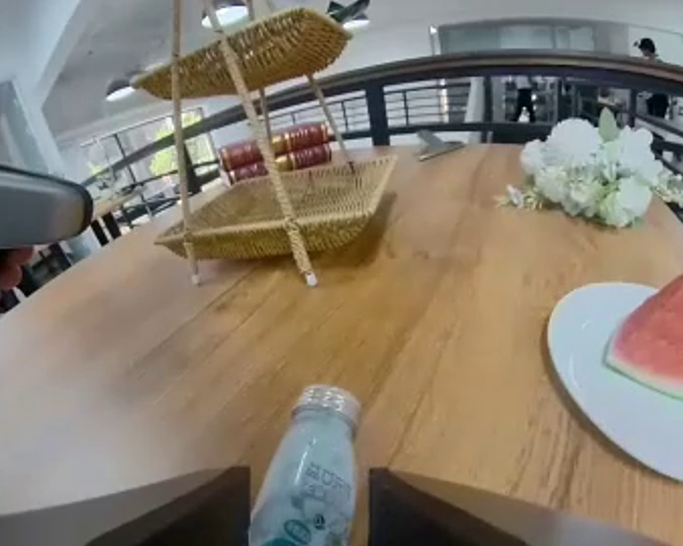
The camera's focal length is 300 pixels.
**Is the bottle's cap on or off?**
On

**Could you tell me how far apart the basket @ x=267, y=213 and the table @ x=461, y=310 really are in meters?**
A string stretched from the basket @ x=267, y=213 to the table @ x=461, y=310 would measure 0.305m.

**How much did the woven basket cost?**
I can't tell its price from the photo.

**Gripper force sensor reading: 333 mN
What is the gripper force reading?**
333 mN

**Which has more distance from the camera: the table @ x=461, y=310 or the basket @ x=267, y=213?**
Ranking the basket @ x=267, y=213 and the table @ x=461, y=310 by depth, the farther comes out as the basket.

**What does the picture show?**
A wooden table holds a bottle, a two-tier woven basket, white flowers, some red objects and a plate with a piece of watermelon.

